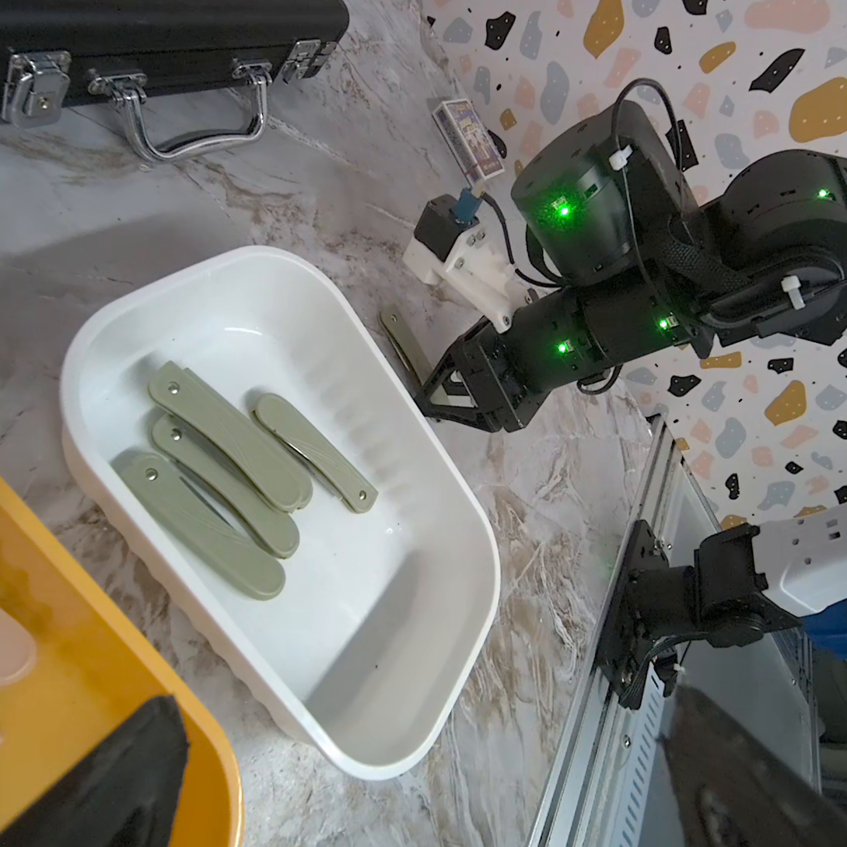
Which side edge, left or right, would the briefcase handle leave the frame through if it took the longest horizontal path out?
Right

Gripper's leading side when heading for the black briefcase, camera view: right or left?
Left

